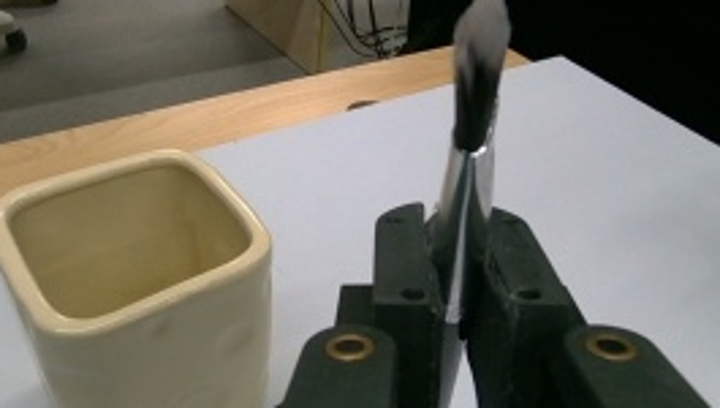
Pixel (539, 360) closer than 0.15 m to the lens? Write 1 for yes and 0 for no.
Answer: 1
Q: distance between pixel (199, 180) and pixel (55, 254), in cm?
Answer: 6
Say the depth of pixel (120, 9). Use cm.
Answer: 197
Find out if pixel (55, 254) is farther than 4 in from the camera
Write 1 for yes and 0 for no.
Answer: 1
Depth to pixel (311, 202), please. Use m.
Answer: 0.40
